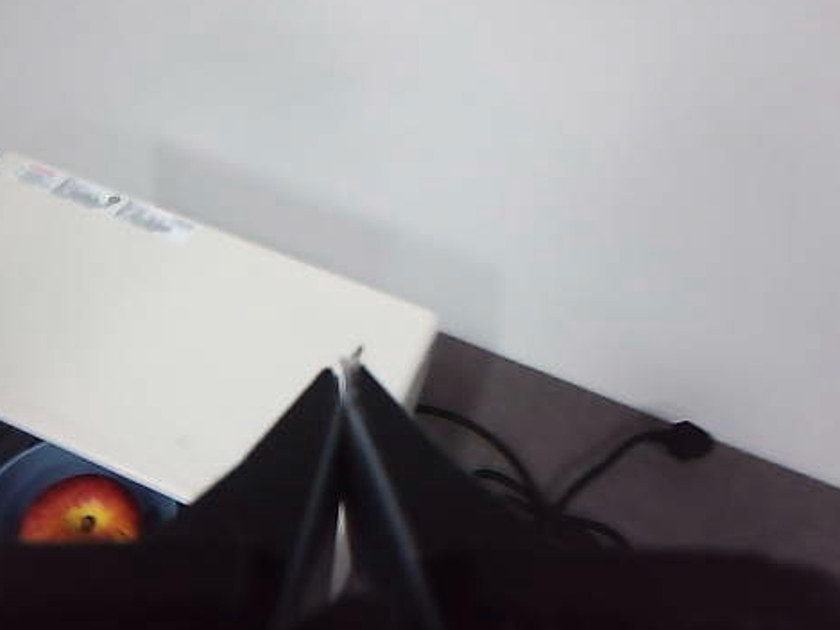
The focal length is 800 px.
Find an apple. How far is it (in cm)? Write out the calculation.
Pixel: (88, 507)
Opposite edges: (27, 509), (138, 509)
Size in pixels = 138 - 27 = 111 px
Actual size ≈ 6.8 cm
Depth = focal length * actual size / size in pixels = 800 * 6.8 / 111 = 49.0 cm
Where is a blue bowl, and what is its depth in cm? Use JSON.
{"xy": [40, 466], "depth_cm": 48.9}
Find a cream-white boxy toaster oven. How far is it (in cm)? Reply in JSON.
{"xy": [52, 306], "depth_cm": 51.2}
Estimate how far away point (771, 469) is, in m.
0.745
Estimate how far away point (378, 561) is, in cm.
9.9
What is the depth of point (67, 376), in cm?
47.1
